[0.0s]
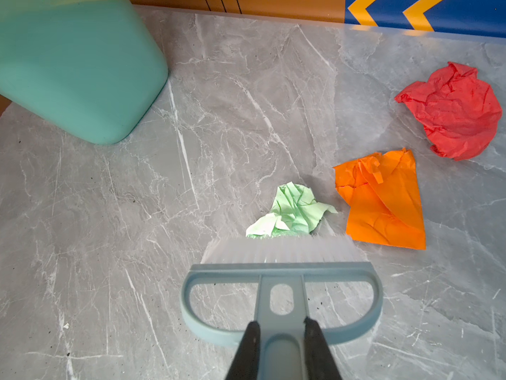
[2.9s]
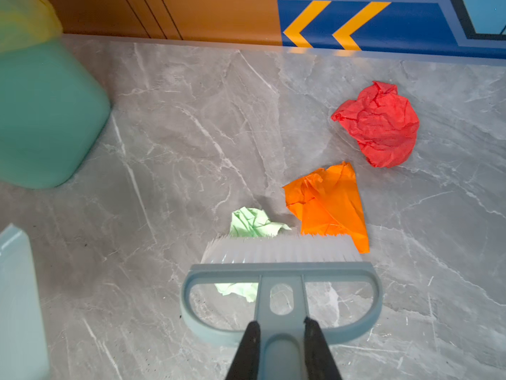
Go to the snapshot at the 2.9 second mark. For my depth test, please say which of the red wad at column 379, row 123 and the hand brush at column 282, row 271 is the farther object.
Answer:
red wad
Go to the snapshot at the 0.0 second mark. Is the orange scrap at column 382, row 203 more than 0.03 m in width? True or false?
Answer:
True
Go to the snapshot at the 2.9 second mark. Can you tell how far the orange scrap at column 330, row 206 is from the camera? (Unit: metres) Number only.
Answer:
0.288
